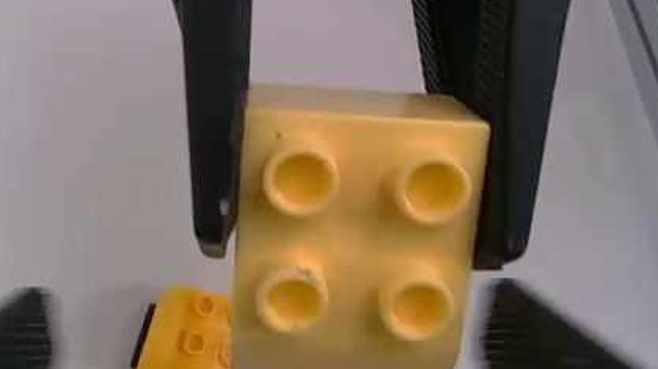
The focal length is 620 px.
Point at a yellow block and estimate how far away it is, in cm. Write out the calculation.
Location: (363, 239)
Edges: (236, 228), (474, 247)
Apparent span = sqrt((474 - 236)**2 + (247 - 228)**2) = 239 px
Actual span ~ 3.2 cm
Distance = focal length * actual span / apparent span = 620 * 3.2 / 239 = 8.3 cm
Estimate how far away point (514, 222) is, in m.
0.078
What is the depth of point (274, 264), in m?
0.081
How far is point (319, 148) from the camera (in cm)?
7.8
